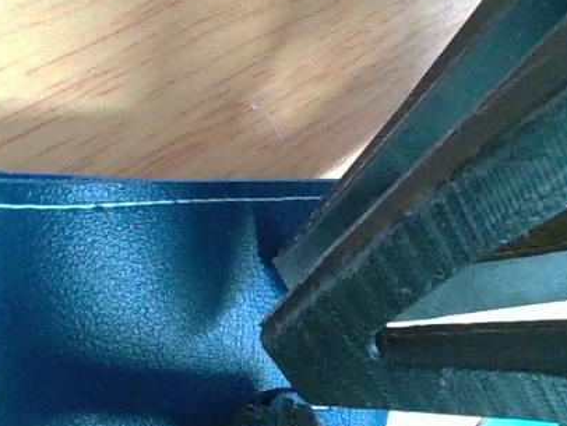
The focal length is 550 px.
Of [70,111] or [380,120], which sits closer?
[70,111]

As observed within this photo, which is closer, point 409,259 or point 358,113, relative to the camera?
point 409,259

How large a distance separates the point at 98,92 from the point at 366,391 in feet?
0.20

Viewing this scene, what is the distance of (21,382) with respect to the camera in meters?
0.07

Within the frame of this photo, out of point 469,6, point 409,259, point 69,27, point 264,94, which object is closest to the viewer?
point 409,259

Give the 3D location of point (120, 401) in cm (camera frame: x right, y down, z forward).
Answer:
(-2.5, 2.9, 8.2)

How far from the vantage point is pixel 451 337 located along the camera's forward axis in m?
0.07

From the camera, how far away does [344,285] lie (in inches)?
2.54

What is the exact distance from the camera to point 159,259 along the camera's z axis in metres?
0.08

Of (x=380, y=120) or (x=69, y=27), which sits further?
(x=380, y=120)

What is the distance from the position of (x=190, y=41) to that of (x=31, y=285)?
47 mm

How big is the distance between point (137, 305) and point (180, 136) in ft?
0.10

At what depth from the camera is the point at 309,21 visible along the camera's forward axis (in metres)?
0.10

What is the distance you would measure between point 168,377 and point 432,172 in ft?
0.17

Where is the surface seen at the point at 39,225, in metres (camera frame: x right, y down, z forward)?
(-0.033, 0.002, 0.073)

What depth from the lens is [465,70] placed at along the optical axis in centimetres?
7.8

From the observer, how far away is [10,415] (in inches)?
2.93

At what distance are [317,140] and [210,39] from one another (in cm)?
3.0

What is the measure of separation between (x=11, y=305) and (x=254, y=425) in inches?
1.56

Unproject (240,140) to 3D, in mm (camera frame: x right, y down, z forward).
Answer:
(-8, -13, 102)

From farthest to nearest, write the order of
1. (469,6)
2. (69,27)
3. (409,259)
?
(469,6)
(69,27)
(409,259)

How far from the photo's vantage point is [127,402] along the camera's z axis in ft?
0.27

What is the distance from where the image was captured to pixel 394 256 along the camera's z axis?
0.06 meters
